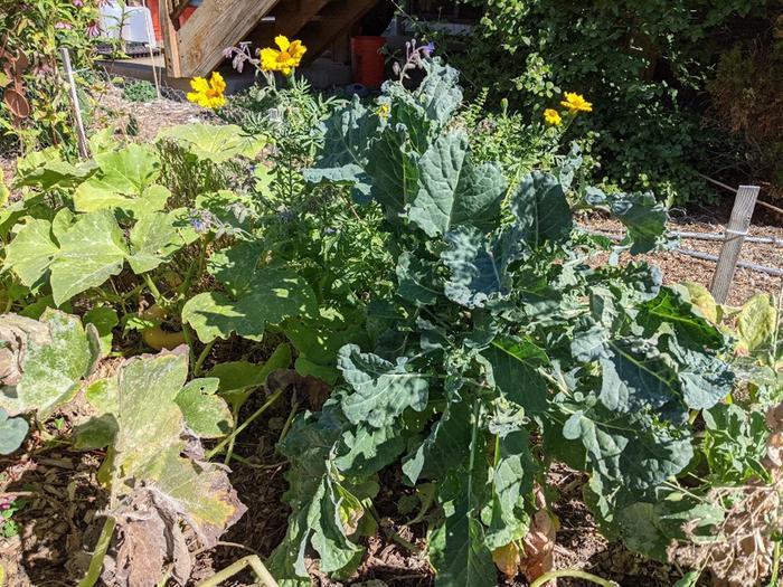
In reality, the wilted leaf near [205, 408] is 8cm wide.
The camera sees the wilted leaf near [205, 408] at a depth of 182cm.
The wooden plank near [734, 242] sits 245cm from the camera.
